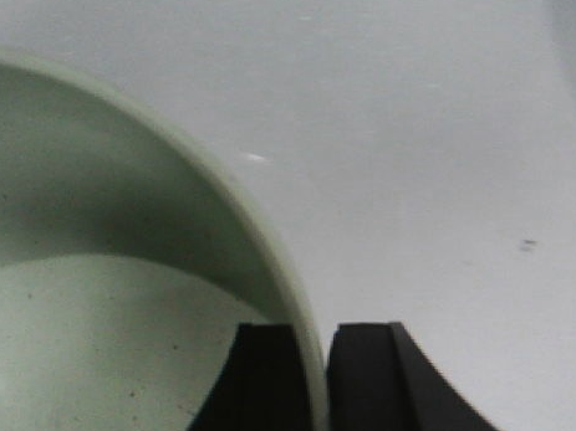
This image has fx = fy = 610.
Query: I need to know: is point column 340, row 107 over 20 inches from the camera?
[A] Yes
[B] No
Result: [B]
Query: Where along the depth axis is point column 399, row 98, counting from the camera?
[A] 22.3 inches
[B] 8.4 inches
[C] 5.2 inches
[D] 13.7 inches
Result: [B]
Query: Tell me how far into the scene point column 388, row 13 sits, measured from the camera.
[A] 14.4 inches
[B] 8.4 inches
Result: [B]
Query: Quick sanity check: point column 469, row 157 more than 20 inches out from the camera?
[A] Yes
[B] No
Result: [B]
